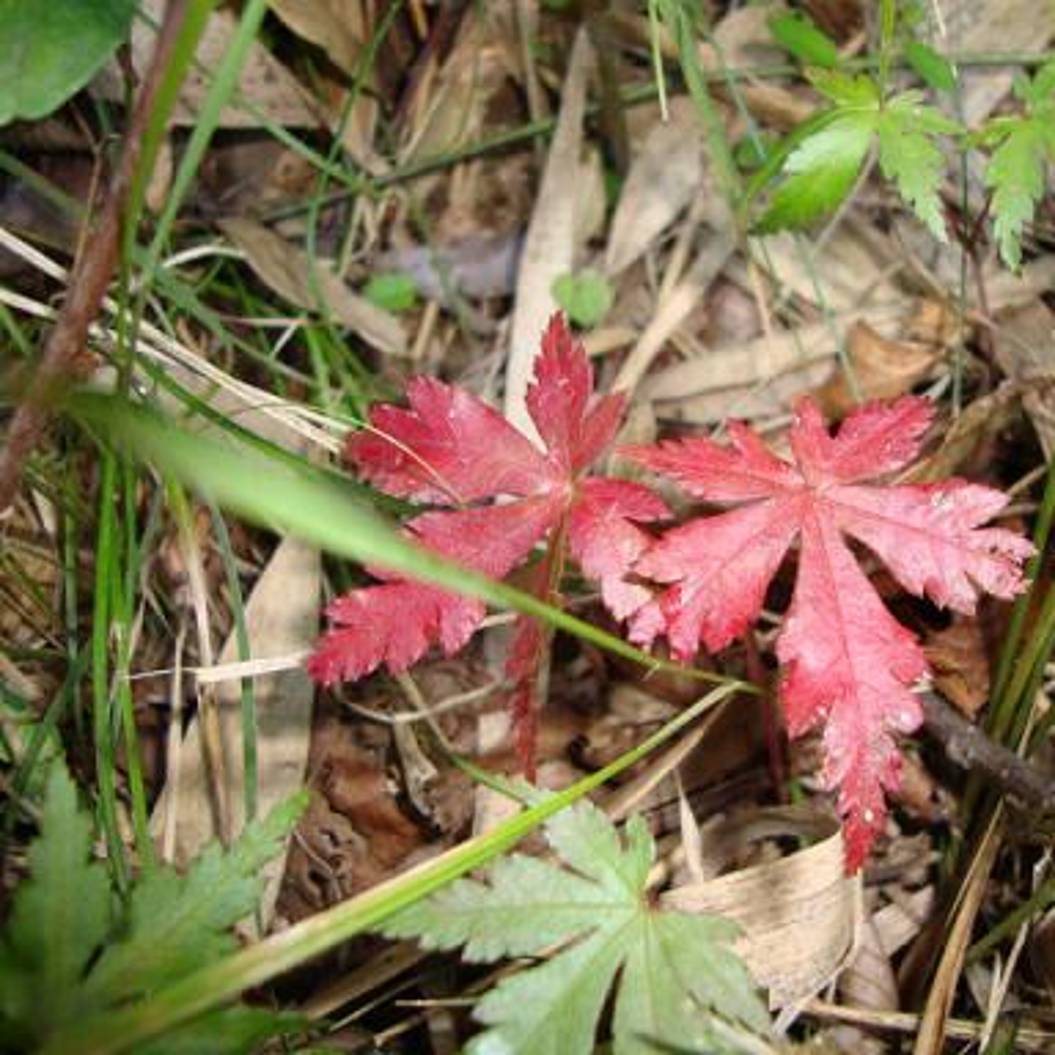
Please work out how wide the dry brown leaf near (x=270, y=707) is.
-> 1.7 cm
Planning a pinch grasp: is the red maple-like leaf near (x=833, y=583) narrower than the 9 cm finger gap?
A: Yes
B: No
-> A
how far apart the red maple-like leaf near (x=833, y=583) and the brown stick near (x=993, y=759)
A: 3.8 cm
B: 2.0 cm
-> A
